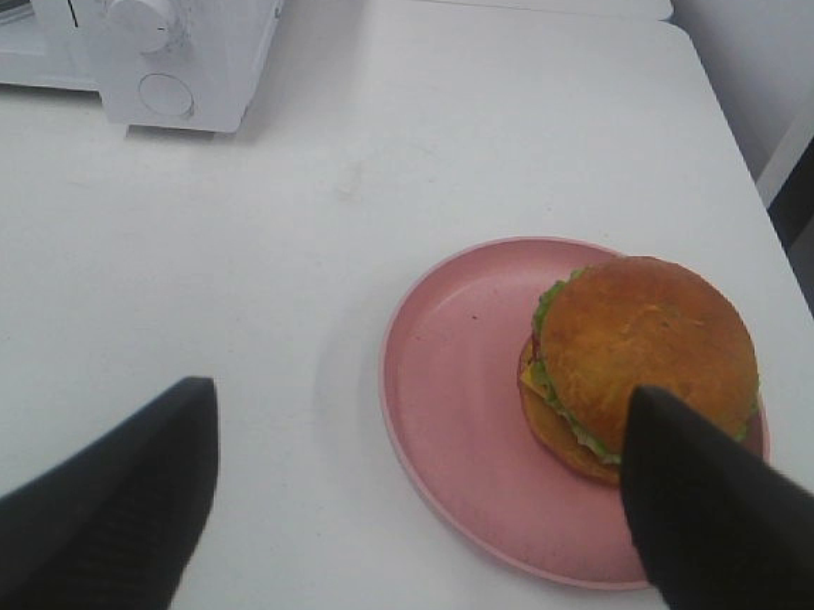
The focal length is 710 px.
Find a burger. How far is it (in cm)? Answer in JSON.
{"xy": [641, 358], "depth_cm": 30.8}
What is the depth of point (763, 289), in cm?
46.9
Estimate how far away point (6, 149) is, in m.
0.508
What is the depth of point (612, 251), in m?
0.446
